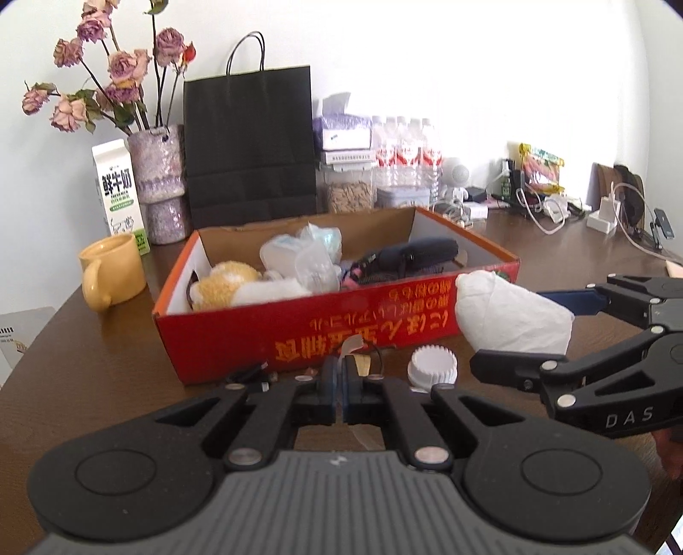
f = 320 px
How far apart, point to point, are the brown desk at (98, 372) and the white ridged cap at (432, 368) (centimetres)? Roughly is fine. Around 32 centimetres
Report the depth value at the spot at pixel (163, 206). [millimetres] Around 558 millimetres
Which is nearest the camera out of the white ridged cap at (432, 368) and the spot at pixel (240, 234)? The white ridged cap at (432, 368)
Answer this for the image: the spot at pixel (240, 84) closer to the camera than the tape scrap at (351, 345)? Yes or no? No
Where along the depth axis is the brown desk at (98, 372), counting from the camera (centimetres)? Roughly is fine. Around 25 centimetres
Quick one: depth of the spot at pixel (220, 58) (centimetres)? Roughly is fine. Around 53 centimetres
